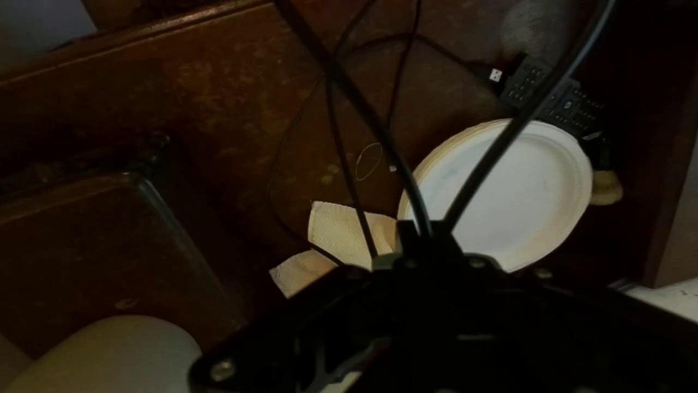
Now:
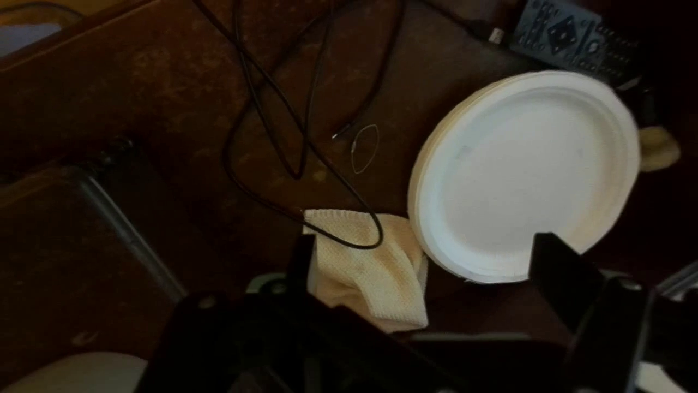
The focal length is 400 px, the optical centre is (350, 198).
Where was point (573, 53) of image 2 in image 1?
[551, 108]
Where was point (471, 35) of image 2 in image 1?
[472, 77]
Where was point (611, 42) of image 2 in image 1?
[582, 103]
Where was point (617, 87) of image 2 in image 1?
[582, 138]
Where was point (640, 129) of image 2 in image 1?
[594, 173]
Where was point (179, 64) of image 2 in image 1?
[219, 77]
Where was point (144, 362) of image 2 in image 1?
[178, 326]
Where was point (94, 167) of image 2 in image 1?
[148, 170]
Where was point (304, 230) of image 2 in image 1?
[310, 218]
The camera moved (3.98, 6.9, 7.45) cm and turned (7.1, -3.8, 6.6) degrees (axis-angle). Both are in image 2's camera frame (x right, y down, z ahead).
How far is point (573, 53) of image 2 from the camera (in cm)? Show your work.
In image 1: (551, 108)
Lens distortion: small
Without the rotation = (551, 108) rotated by (-7.1, 3.8, -6.6) degrees = (571, 132)
Shift in y = 132 - 53 = 79 px
Pixels from centre = 132 - 198 = -66 px
Depth = (focal length · move down - pixels from centre · move ahead) / shift = (400 · 6.9 - (-66) · 7.45) / 79 = (2760 - (-491.7)) / 79 = 3251.7 / 79 = 41.2 cm
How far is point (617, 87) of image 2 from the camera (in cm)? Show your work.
In image 1: (582, 138)
Lens distortion: small
Without the rotation = (582, 138) rotated by (-7.1, 3.8, -6.6) degrees = (609, 158)
Shift in y = 158 - 87 = 71 px
Pixels from centre = 158 - 198 = -40 px
Depth = (focal length · move down - pixels from centre · move ahead) / shift = (400 · 6.9 - (-40) · 7.45) / 71 = (2760 - (-298)) / 71 = 3058 / 71 = 43.1 cm
